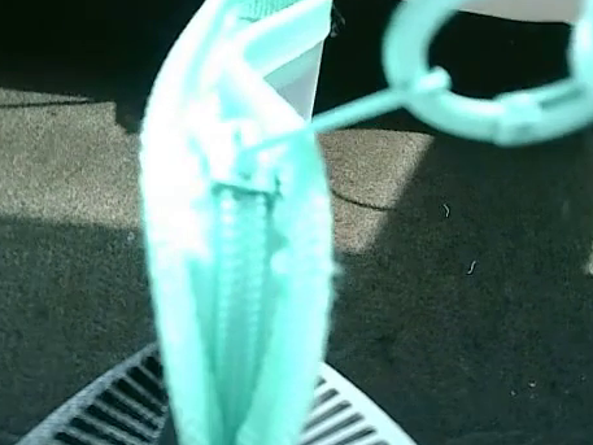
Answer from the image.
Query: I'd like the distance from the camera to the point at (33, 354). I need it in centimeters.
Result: approx. 28.7cm
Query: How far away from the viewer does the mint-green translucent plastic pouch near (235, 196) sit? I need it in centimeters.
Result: approx. 10.2cm
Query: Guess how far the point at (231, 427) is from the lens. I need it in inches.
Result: approx. 3.7in
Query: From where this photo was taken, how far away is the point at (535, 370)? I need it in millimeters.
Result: approx. 319mm
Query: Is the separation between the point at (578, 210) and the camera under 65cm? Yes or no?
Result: yes
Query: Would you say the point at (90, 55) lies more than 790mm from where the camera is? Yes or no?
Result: no
